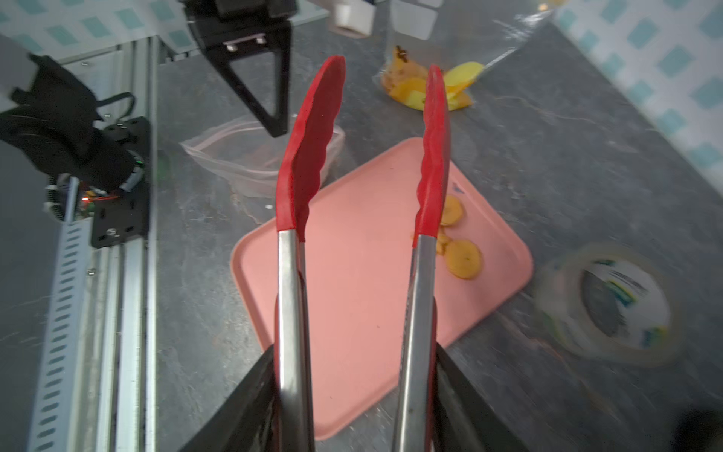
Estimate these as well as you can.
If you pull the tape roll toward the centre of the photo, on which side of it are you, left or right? left
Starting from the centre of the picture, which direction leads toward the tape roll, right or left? right
